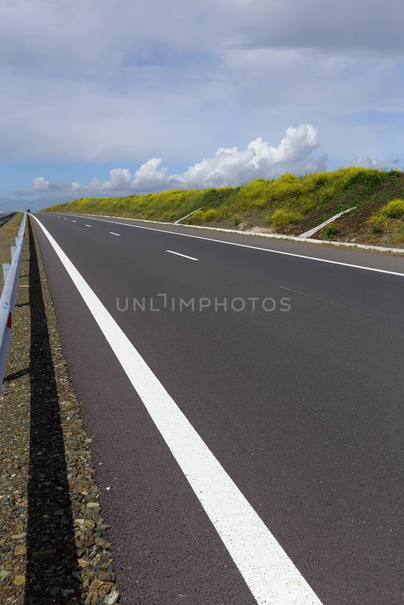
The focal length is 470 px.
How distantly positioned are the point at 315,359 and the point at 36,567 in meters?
3.36

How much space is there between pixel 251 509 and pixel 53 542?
102cm

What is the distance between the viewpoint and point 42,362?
4762mm

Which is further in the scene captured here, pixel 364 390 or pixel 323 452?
pixel 364 390

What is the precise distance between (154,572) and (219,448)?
3.57 ft

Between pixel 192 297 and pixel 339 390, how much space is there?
415 centimetres

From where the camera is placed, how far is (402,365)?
4.64m

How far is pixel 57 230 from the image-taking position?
1079 inches

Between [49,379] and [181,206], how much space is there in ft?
146

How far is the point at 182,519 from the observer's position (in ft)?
8.04

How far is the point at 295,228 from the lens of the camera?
23.5 m

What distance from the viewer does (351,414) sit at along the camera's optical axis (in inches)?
142

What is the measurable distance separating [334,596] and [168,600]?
0.70m

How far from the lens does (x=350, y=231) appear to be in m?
19.4

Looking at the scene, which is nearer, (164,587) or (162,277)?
(164,587)

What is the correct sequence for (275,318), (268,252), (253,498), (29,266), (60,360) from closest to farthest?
(253,498)
(60,360)
(275,318)
(29,266)
(268,252)

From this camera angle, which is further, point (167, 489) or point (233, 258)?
point (233, 258)

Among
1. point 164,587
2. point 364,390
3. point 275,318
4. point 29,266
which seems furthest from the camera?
point 29,266

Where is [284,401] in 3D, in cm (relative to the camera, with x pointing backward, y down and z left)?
(-382, 81, -67)

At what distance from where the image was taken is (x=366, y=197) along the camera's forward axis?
22.8 m

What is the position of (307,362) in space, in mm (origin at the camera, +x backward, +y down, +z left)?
(-4723, 605, -1055)

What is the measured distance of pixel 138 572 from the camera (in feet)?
6.95

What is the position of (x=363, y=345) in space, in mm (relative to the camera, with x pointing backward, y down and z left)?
(-5277, 486, -1807)
